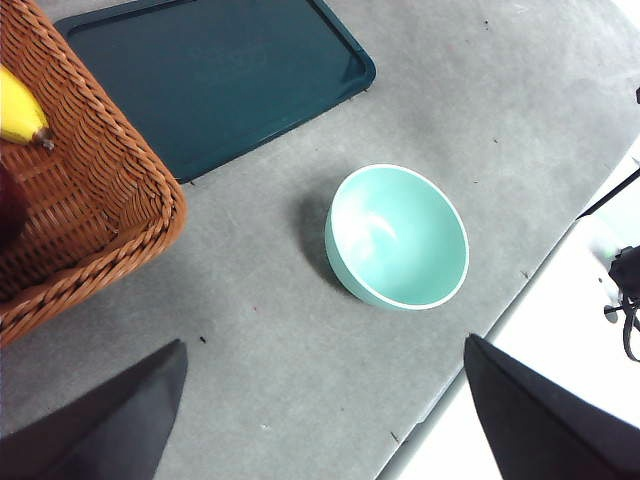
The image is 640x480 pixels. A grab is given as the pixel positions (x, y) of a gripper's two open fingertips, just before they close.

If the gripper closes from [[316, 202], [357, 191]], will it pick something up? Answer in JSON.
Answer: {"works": false, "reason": "finger_hits_object"}

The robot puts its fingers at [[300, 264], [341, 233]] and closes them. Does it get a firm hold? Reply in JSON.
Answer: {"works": true}

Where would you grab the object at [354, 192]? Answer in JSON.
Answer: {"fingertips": [[383, 254], [470, 260]]}

